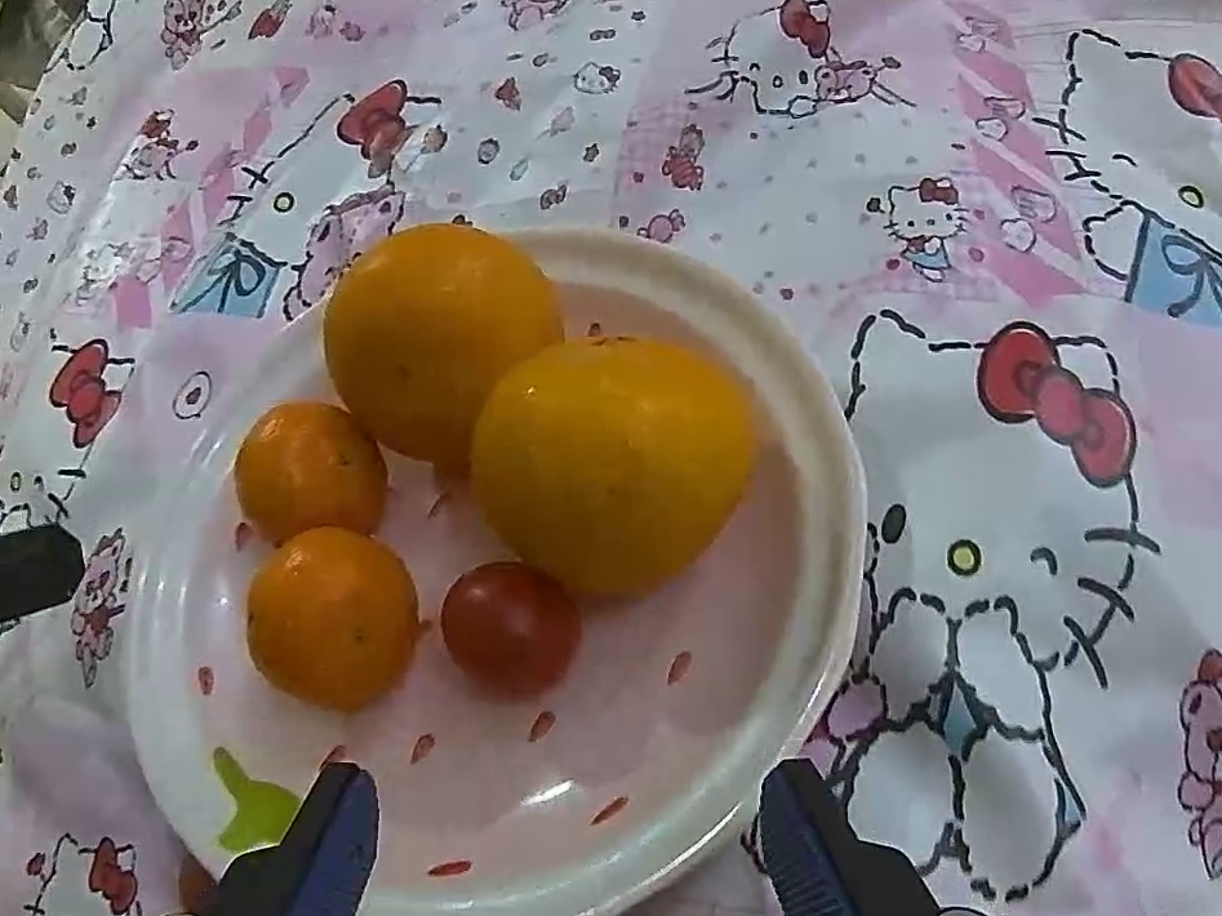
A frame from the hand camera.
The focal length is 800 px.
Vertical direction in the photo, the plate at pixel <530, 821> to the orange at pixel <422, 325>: up.
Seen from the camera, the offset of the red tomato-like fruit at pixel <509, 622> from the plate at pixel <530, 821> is 0.5 cm left, 4.5 cm up and 0.1 cm forward.
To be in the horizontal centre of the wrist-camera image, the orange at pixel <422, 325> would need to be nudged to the right.
